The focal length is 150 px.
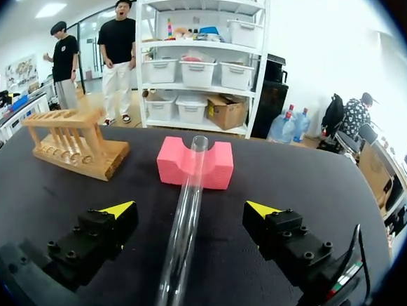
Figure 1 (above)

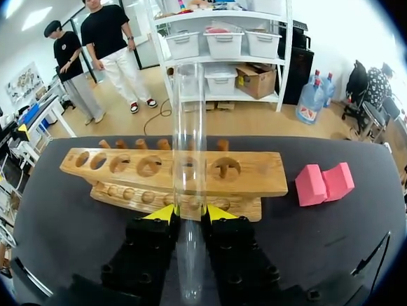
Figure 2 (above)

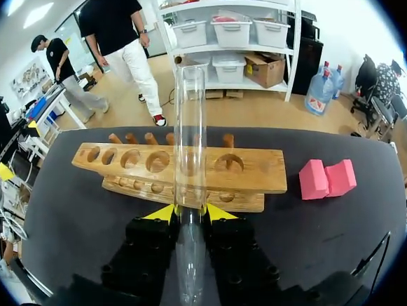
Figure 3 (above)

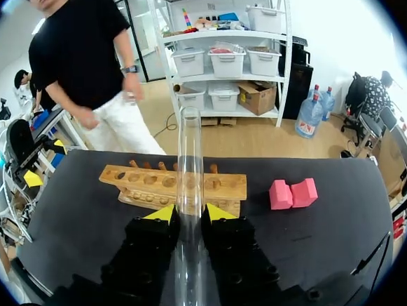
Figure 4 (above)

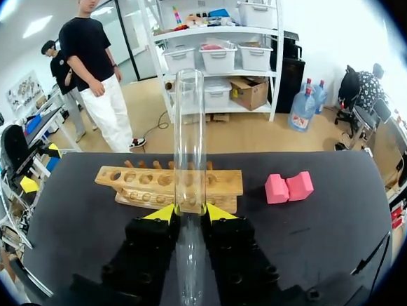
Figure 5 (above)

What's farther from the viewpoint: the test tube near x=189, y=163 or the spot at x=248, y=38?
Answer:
The spot at x=248, y=38
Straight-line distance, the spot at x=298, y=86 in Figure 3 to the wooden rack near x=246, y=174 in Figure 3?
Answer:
1.75 m
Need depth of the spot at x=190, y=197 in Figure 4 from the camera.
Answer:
0.10 m
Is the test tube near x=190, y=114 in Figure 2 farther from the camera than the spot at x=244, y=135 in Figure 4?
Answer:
No
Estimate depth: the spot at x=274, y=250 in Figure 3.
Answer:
0.13 m
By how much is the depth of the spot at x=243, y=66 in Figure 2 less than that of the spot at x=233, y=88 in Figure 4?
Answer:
0.20 m
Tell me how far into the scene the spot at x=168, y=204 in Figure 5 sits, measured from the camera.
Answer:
0.25 m
